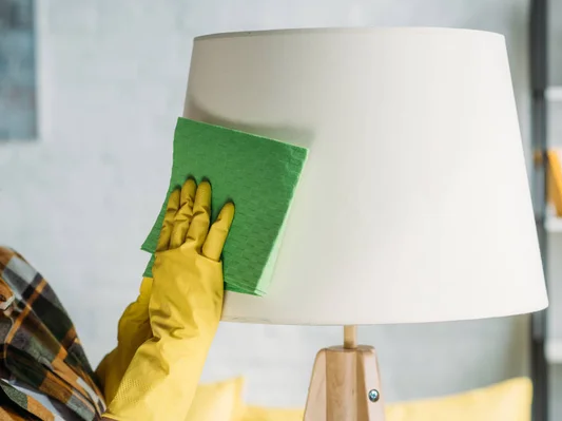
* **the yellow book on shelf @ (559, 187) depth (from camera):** 3447 mm
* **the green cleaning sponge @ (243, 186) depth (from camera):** 1594 mm
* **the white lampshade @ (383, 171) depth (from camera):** 1566 mm
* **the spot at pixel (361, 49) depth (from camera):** 1571 mm
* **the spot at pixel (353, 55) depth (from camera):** 1572 mm
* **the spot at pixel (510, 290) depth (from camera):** 1604 mm
